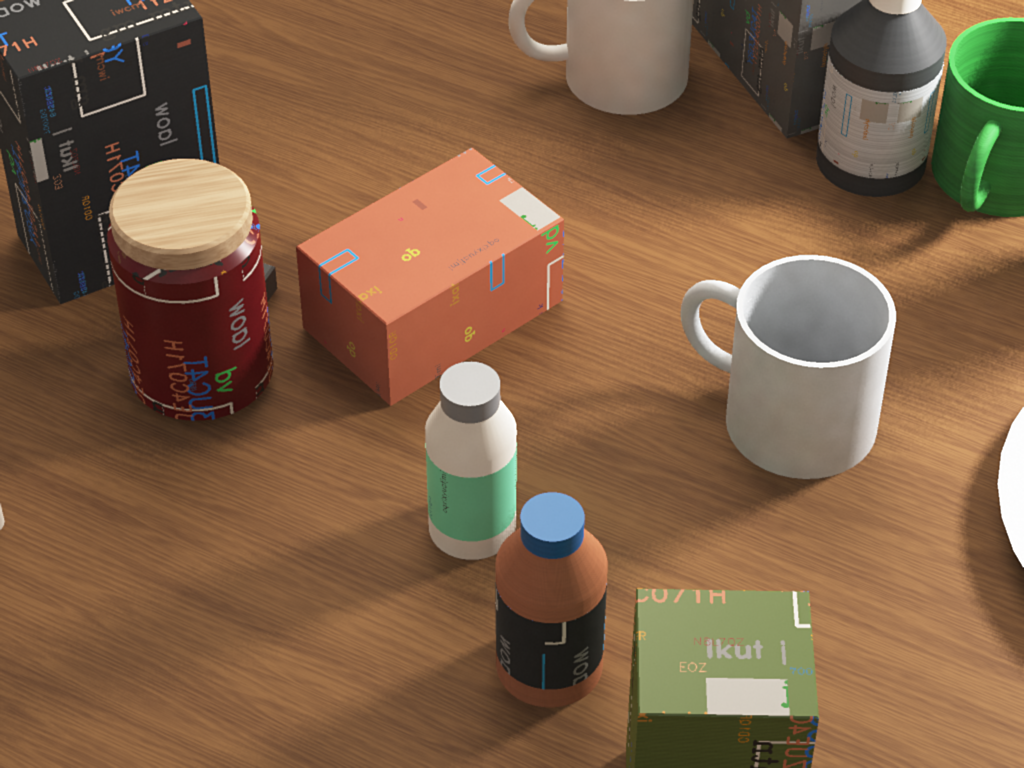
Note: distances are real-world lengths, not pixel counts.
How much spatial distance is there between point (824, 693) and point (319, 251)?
367 mm

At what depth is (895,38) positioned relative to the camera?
1.38 metres

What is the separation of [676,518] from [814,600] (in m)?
0.09

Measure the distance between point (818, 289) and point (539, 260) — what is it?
0.16m

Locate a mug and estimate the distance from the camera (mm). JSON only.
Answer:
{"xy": [794, 395], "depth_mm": 1255}

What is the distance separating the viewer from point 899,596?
124.5 centimetres

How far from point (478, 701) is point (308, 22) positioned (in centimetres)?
55.0

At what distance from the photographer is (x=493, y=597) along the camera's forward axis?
1.24 meters

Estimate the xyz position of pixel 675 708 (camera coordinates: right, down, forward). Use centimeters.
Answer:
(7.0, 14.0, 104.1)

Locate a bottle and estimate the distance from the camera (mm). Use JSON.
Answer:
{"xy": [550, 604], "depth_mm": 1139}

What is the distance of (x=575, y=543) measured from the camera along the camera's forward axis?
3.707ft

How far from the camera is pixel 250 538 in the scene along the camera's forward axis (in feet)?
4.17

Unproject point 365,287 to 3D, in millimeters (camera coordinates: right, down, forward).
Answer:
(-79, -52, 1307)

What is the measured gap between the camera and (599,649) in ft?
3.89

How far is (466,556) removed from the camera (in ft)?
4.13

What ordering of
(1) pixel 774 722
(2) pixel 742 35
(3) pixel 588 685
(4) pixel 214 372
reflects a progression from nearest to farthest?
(1) pixel 774 722 < (3) pixel 588 685 < (4) pixel 214 372 < (2) pixel 742 35

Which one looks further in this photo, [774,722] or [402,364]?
[402,364]

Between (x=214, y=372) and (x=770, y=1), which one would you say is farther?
(x=770, y=1)

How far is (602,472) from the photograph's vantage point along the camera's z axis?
4.275 ft
